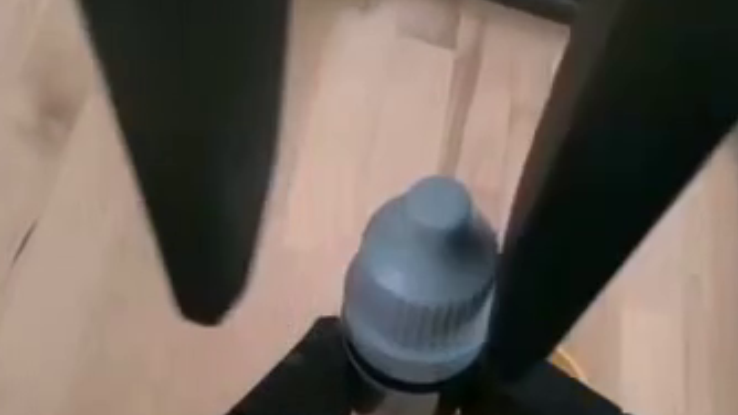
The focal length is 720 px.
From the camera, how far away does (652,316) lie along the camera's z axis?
0.497m

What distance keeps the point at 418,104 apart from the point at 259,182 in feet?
1.504

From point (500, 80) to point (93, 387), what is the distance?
35.7 cm

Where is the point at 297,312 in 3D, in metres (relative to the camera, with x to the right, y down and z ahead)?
(-0.044, 0.064, 0.431)

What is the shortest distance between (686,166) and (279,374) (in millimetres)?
48

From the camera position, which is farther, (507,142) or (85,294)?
(507,142)

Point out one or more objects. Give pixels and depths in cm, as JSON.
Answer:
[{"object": "grey cap", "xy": [414, 374], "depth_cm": 8.9}]

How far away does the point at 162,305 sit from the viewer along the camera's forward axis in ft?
1.350

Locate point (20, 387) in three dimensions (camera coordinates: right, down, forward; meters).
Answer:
(-0.190, 0.098, 0.372)

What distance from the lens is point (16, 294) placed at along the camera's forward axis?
391 mm

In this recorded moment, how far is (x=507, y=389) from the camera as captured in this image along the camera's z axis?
0.266 ft

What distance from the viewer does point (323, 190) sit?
47.0cm

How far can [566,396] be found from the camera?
7.7 cm

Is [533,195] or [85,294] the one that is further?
[85,294]

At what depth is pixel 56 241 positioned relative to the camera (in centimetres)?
40.9

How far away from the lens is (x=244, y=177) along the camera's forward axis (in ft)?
0.214

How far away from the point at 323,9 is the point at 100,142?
192mm

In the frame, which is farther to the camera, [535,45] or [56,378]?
[535,45]
